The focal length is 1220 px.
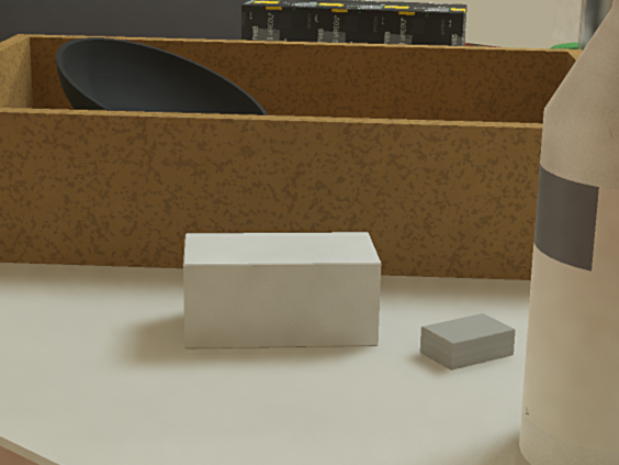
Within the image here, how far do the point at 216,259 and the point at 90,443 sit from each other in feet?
0.344

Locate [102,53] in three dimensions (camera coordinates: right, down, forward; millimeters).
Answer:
(-125, -108, 739)

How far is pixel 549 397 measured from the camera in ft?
1.289

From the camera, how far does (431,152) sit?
57.3 centimetres

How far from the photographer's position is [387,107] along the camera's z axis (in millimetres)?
820

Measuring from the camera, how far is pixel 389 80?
32.07 inches

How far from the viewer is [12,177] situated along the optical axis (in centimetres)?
58.8

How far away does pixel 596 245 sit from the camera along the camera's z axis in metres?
0.369

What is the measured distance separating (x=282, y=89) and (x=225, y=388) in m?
0.391

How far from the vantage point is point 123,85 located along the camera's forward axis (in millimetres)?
748

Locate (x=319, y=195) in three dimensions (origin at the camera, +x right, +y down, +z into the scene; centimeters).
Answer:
(0.5, -1.8, 58.2)

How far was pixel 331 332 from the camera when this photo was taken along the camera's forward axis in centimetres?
50.1

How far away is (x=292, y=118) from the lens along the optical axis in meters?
0.578

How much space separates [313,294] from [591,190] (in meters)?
0.159

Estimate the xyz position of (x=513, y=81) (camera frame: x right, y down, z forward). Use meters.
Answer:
(0.136, -0.100, 0.810)

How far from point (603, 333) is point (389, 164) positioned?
8.55 inches
